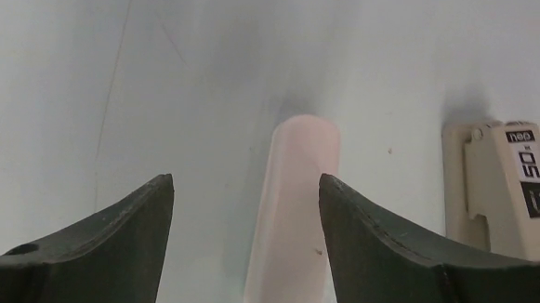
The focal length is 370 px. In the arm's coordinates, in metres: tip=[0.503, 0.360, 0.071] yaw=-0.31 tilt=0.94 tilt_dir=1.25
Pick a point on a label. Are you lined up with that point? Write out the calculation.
Label: at (523, 143)
Where the gripper would land if it went straight down: (245, 176)
Gap right in the image: about 0.128 m
Gap up in the image: about 0.016 m
Image right, in the arm's axes = (cos(yaw), sin(yaw)) = (cos(-0.31), sin(-0.31)) = (0.952, -0.305)
Image up, in the arm's axes = (-sin(yaw), cos(yaw)) = (0.305, 0.952)
Move = gap right * image right + gap up * image up = 0.128 * (0.952, -0.305) + 0.016 * (0.305, 0.952) = (0.127, -0.024) m
Goal = tip + move = (0.503, 0.360) + (0.127, -0.024) = (0.630, 0.336) m
Distance to move = sqrt(0.127^2 + (-0.024)^2) = 0.129 m
Lined up (within 0.02 m)? 0.129 >= 0.02, so no
